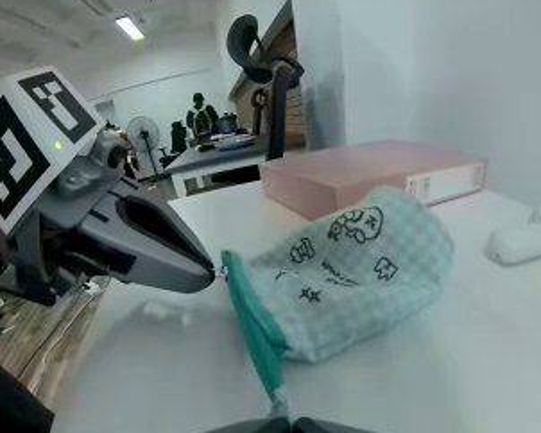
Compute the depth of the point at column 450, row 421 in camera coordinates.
approximately 9.6cm

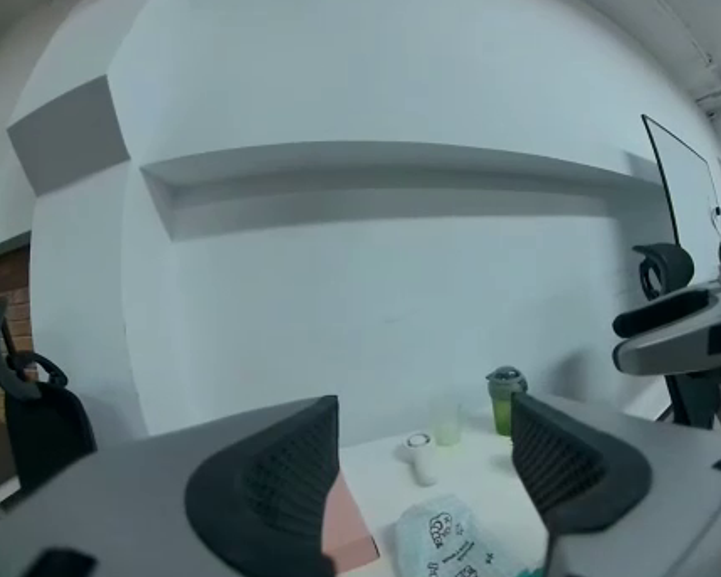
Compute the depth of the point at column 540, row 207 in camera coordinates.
approximately 76.4cm

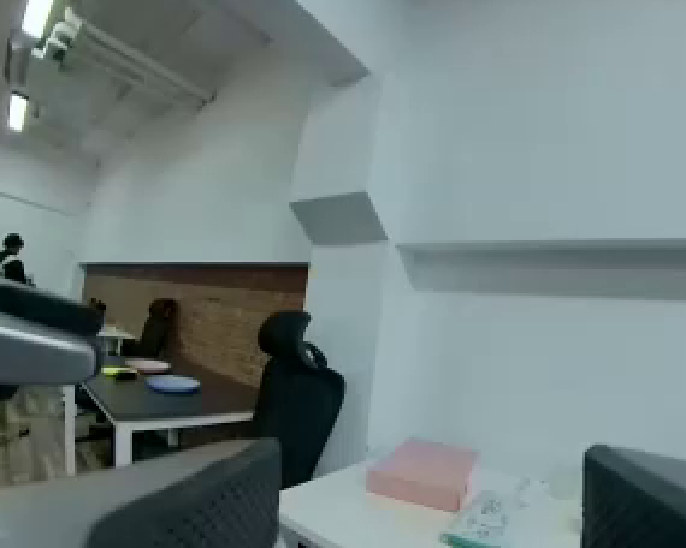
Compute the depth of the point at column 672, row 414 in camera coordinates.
approximately 72.6cm

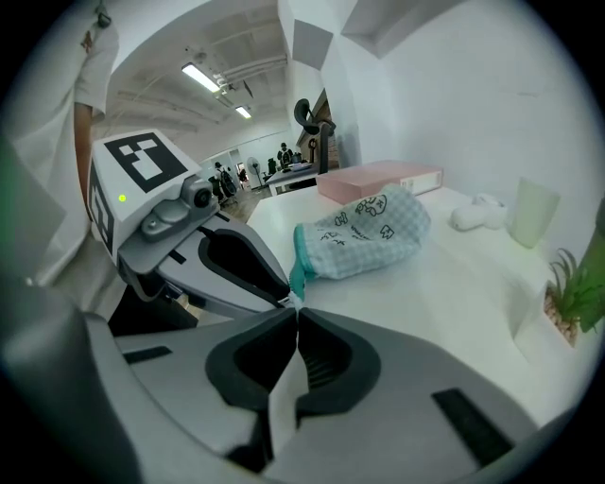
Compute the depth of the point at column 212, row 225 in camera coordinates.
approximately 12.2cm

